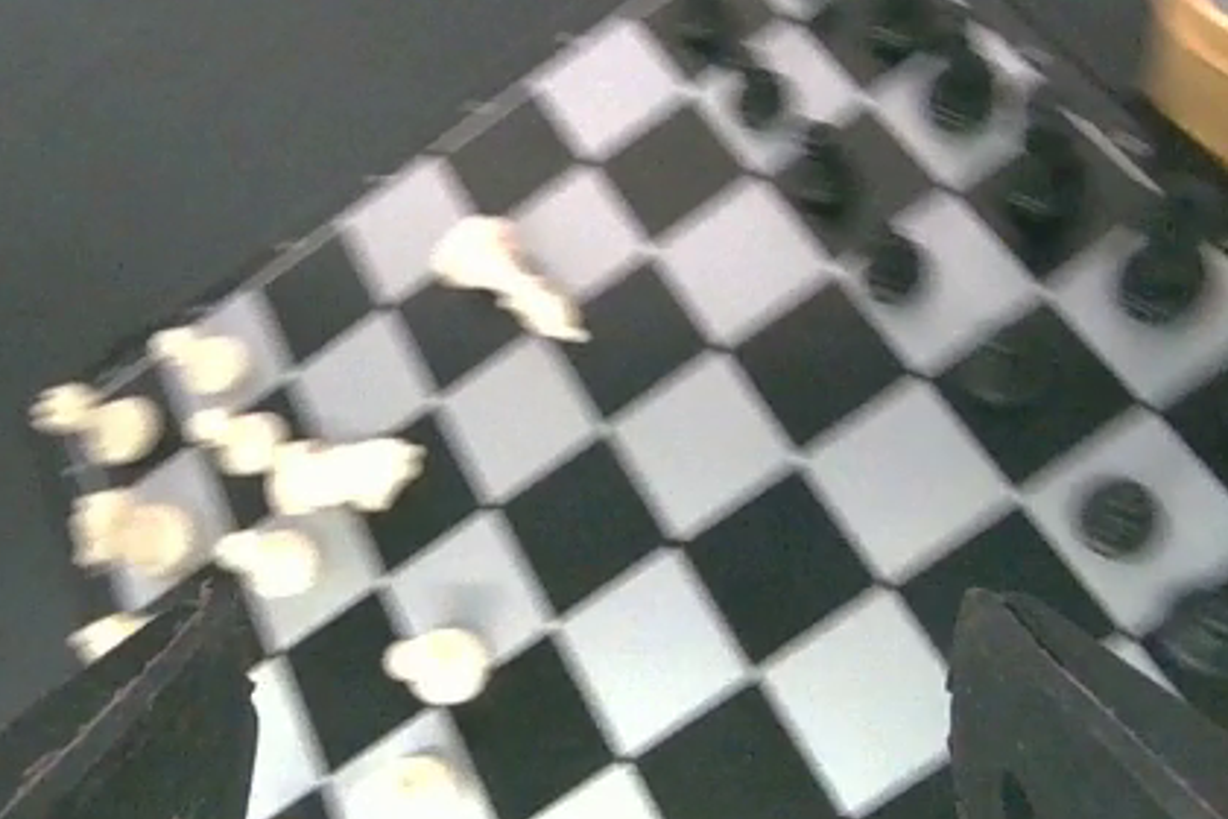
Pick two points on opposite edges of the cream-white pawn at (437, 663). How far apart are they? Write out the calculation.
Physical size: about 1.5 cm
Edge pixels: (437, 630), (437, 703)
Apparent size = 703 - 630 = 73 px
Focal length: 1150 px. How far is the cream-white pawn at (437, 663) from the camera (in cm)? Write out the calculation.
Depth = focal length * physical size / apparent size = 1150 * 1.5 / 73 = 23.6 cm
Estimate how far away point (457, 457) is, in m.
0.274
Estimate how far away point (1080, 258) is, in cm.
24.2
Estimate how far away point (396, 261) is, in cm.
30.3
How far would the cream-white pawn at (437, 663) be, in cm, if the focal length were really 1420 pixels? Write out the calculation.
Depth = focal length * physical size / apparent size = 1420 * 1.5 / 73 = 29.2 cm
